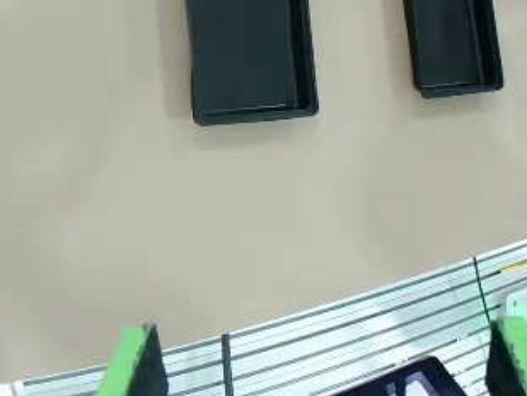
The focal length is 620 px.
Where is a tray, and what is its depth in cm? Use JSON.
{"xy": [248, 12], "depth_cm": 65.3}
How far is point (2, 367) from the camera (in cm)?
52.3
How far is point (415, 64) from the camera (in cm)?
73.9
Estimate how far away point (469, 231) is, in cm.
79.7
